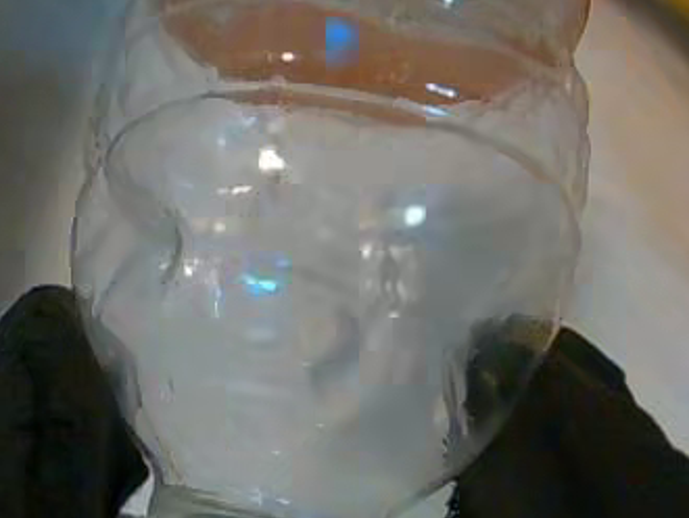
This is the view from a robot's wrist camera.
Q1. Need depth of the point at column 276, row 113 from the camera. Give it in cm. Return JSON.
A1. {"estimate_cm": 7.7}

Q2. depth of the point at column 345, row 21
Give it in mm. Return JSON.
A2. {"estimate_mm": 80}

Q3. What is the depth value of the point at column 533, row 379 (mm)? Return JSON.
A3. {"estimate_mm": 80}

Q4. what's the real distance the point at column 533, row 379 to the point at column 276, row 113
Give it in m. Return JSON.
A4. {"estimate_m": 0.033}

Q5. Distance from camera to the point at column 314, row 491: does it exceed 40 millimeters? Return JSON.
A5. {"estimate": true}

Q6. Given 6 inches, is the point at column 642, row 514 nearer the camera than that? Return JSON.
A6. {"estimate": true}

